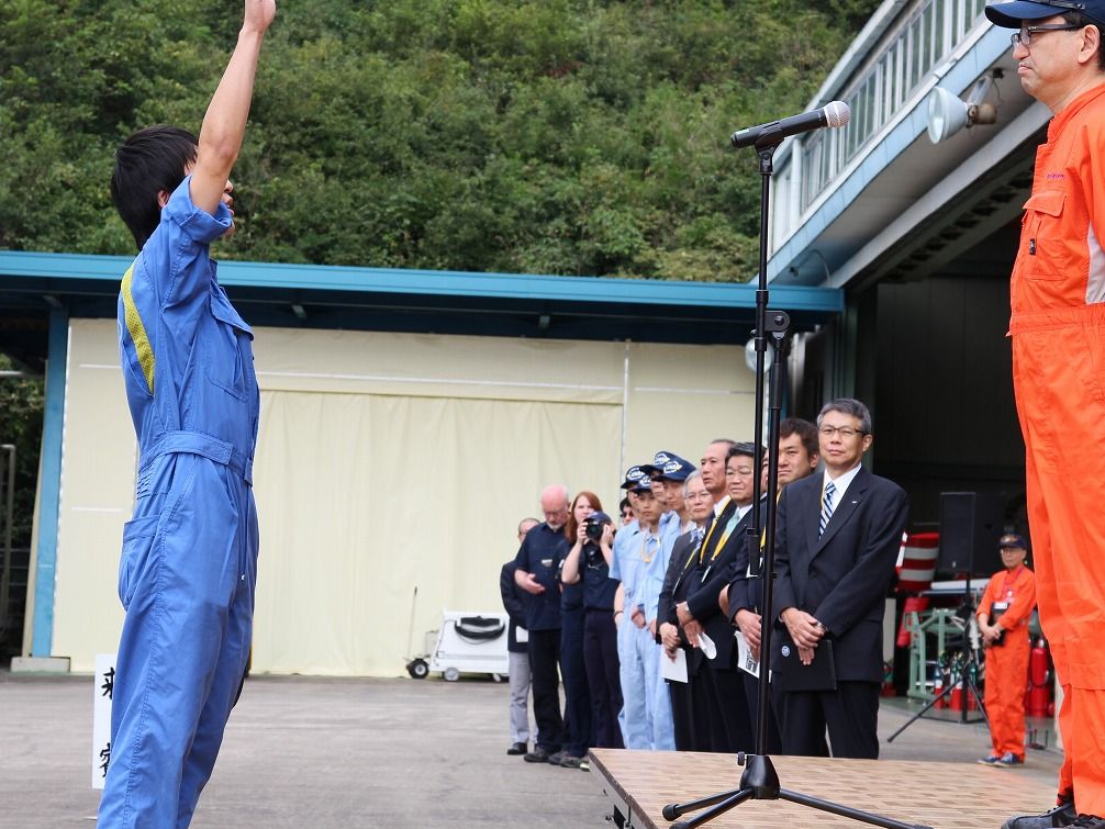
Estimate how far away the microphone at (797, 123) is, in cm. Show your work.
Edge pixels: (731, 144), (850, 110)
Physical span parallel to the image plane ≈ 32.7 cm
Span in the image = √((850 - 731)² + (144 - 110)²) = 124 px
Focal length ≈ 1660 px
Distance from the camera = focal length · physical span / span in the image = 1660 · 32.7 / 124 = 437.8 cm
